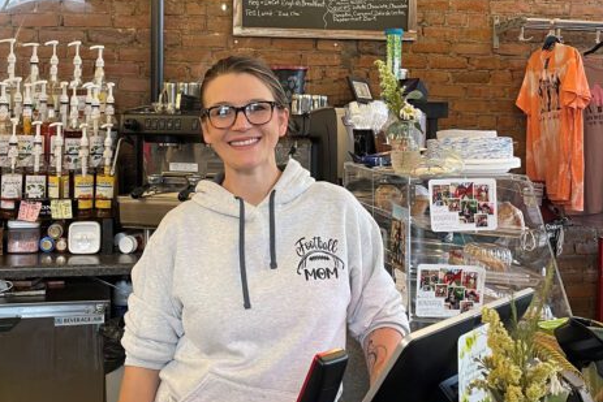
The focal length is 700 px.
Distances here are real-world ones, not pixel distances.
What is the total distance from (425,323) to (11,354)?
5.40 ft

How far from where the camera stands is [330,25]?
3.83 m

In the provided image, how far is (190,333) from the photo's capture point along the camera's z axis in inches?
56.8

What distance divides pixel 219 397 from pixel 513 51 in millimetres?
3291

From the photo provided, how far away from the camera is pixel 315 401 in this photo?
0.75 meters

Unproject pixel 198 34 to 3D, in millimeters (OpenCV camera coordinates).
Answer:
(-546, -883, 3703)

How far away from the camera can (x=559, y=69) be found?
3741 mm

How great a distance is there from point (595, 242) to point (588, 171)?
1.89 feet

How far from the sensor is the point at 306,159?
305cm

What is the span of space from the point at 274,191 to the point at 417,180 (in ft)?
2.01

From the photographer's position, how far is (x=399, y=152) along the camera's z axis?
208 centimetres

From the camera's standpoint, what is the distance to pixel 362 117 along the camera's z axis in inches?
111

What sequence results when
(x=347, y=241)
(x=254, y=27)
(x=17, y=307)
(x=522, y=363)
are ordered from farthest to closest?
(x=254, y=27)
(x=17, y=307)
(x=347, y=241)
(x=522, y=363)

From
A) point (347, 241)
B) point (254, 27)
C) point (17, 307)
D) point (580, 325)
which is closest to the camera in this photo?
point (580, 325)

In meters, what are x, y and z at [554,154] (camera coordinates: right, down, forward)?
(1.34, -0.25, 3.79)

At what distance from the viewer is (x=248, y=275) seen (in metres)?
1.44

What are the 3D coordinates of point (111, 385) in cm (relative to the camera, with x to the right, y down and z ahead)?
(-76, 74, 274)

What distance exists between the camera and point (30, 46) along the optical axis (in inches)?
135

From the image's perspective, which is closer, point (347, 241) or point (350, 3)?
point (347, 241)

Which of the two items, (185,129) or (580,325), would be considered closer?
(580,325)

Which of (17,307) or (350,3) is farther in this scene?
(350,3)

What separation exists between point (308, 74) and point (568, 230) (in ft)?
5.88

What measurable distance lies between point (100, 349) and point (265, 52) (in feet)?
6.06
